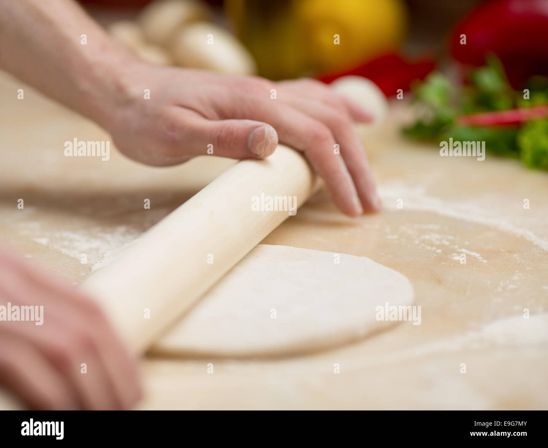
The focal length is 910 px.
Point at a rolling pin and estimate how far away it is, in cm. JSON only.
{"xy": [206, 236], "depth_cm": 58.5}
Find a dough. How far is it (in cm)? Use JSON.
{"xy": [294, 301], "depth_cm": 57.9}
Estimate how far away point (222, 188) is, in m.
0.62
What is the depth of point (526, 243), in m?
0.67
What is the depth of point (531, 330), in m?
0.57
